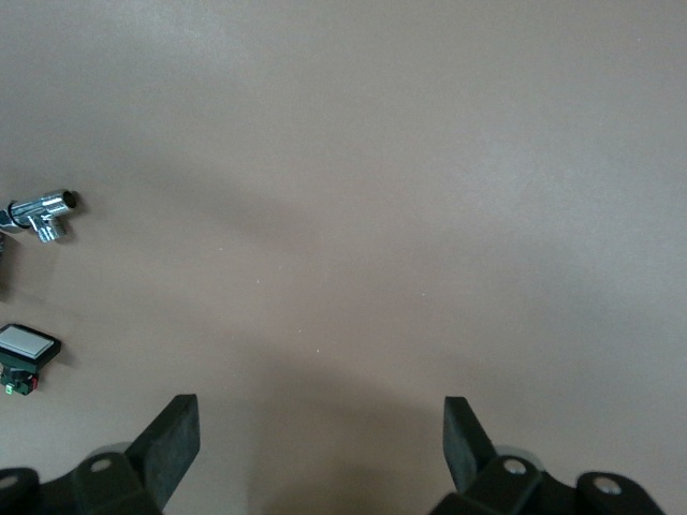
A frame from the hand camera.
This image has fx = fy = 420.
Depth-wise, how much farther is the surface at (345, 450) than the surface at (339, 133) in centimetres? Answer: 8.9 centimetres
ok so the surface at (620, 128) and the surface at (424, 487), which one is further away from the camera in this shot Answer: the surface at (424, 487)
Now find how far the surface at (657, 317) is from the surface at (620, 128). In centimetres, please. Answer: 17.6 centimetres
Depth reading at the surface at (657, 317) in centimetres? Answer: 37.6 centimetres
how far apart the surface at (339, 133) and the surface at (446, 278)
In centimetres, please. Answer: 15.3 centimetres
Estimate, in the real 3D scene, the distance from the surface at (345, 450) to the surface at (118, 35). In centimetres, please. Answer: 41.6 centimetres
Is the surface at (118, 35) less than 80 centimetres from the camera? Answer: yep
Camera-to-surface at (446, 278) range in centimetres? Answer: 36.7 centimetres
